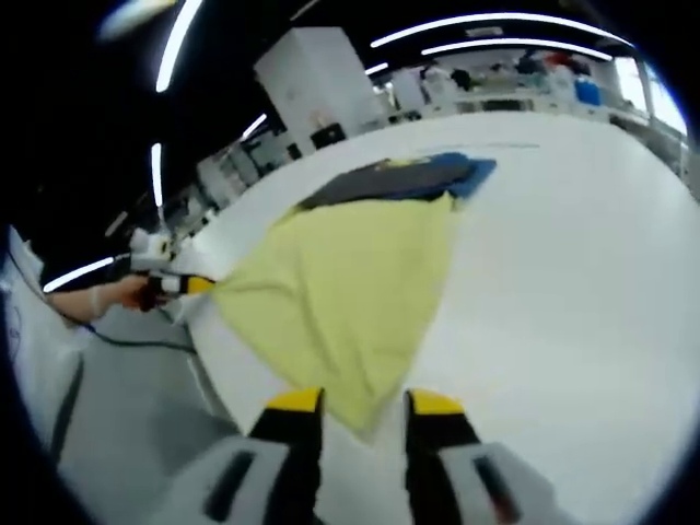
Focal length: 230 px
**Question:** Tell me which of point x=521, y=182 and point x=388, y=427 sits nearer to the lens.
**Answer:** point x=388, y=427

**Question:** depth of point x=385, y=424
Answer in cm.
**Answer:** 11.3

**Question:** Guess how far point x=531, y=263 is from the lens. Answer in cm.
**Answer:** 14.5

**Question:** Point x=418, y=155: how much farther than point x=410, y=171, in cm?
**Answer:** 8.2

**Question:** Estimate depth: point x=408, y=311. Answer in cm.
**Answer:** 15.9

